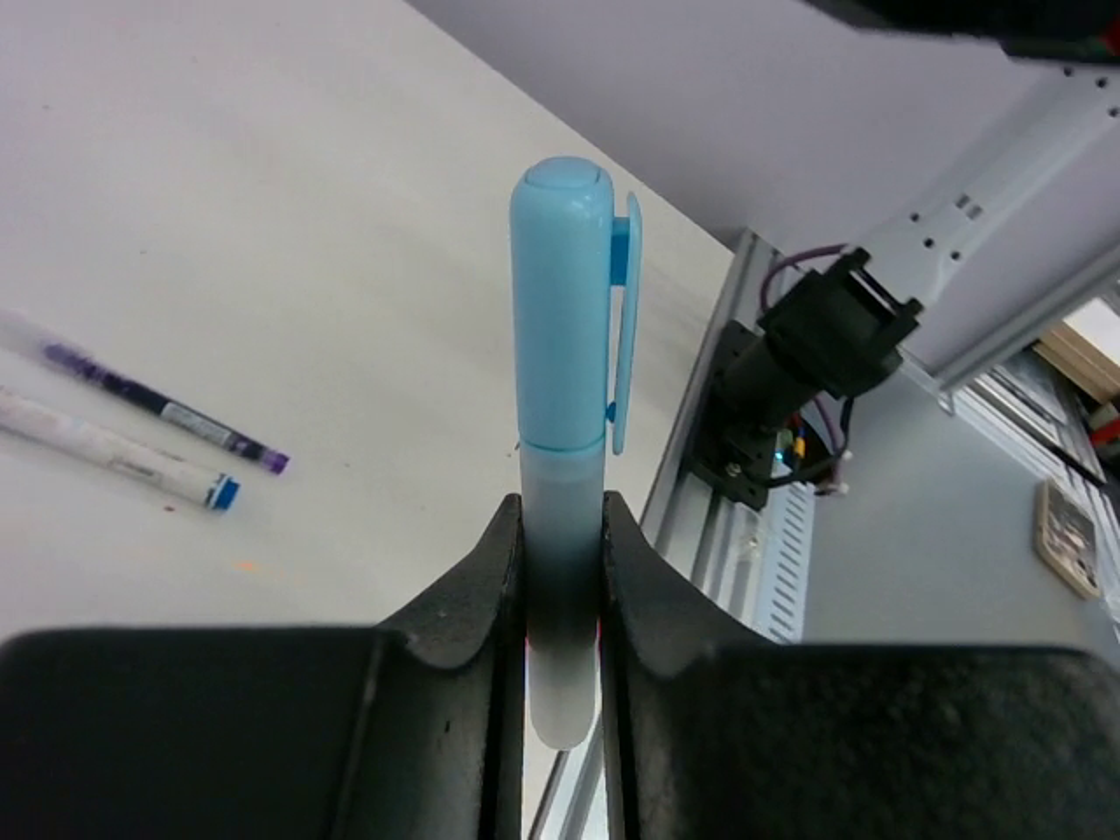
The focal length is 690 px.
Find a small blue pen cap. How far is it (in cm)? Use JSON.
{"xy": [573, 252], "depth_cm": 9.2}
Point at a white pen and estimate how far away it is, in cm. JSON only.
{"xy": [28, 419], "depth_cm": 27.6}
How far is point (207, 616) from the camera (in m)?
0.279
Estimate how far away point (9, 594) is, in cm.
25.0
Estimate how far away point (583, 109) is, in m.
0.749
